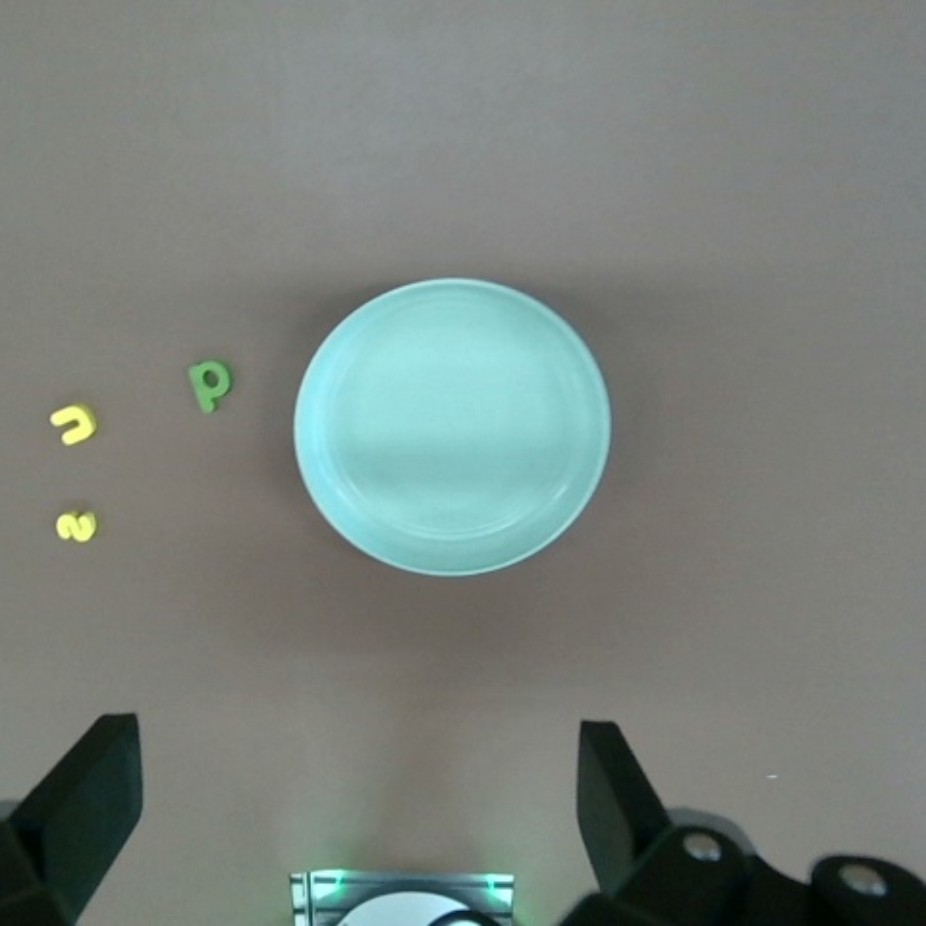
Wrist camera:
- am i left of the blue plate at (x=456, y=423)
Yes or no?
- yes
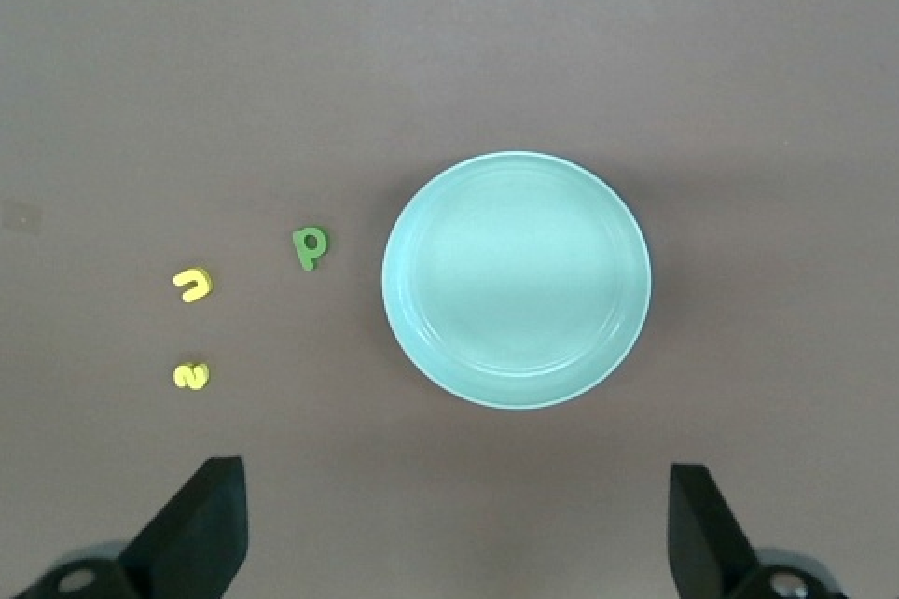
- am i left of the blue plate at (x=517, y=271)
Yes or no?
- yes
